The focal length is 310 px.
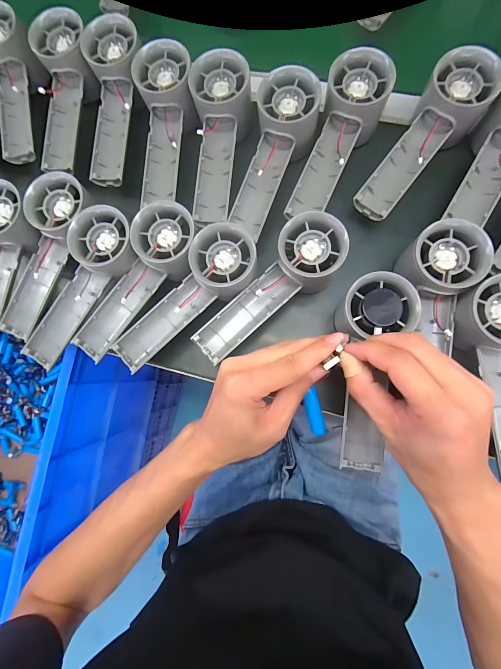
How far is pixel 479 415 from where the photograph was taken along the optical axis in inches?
6.98

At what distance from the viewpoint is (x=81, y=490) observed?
1.687 feet

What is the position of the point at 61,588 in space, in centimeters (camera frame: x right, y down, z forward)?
(-16.7, 22.4, 27.0)

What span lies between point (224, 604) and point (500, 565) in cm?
22.1

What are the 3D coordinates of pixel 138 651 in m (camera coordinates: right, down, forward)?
(-0.087, 0.248, 0.239)

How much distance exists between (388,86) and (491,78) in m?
0.085

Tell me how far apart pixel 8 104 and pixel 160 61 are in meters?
0.186

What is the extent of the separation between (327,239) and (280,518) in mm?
317

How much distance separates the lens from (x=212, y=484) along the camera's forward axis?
42.5cm

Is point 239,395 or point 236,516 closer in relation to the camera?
point 239,395

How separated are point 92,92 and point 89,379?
38.4cm

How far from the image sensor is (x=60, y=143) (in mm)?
330

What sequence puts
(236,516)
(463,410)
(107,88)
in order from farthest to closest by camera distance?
1. (236,516)
2. (107,88)
3. (463,410)

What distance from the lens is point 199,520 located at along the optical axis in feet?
1.389

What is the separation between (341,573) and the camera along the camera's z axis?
0.320 metres

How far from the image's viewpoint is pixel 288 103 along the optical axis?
0.934ft

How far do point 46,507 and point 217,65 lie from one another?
578mm

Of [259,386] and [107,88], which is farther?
[107,88]

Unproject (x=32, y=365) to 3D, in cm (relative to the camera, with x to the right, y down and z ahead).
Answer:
(-51.7, 7.3, 72.6)

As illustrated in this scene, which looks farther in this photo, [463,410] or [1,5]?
[1,5]

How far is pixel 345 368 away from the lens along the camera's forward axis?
22.4 cm

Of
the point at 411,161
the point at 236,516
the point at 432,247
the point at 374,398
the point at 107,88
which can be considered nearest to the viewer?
the point at 374,398

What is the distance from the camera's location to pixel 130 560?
29.1 centimetres
